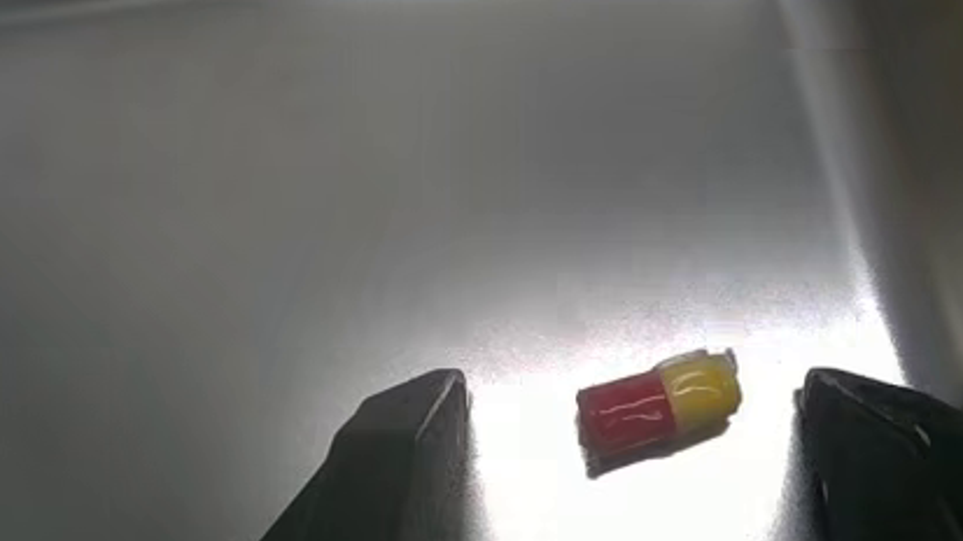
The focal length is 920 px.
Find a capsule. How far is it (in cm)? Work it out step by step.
Location: (658, 409)
Edges: (581, 434), (738, 381)
Size in the image = sqrt((738 - 581)**2 + (434 - 381)**2) = 166 px
Physical size ~ 1.8 cm
Depth = focal length * physical size / size in the image = 920 * 1.8 / 166 = 10.0 cm
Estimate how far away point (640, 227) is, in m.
0.112
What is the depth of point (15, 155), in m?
0.118
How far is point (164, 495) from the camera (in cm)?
9.9
